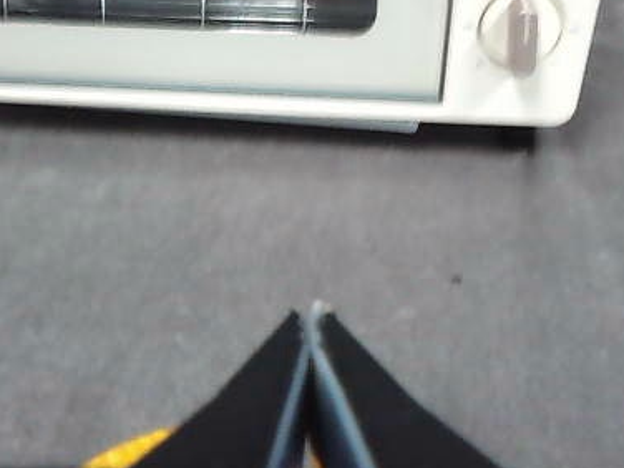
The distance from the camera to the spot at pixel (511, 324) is 299 mm.
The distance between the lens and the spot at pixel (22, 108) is 428 mm.
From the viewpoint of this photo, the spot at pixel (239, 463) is 83 mm away.
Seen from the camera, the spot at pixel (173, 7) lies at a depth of 358 mm.
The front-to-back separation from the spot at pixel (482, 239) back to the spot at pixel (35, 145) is 58 mm.
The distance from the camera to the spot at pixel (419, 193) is 367 mm.
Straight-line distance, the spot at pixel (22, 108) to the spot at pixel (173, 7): 127 mm.
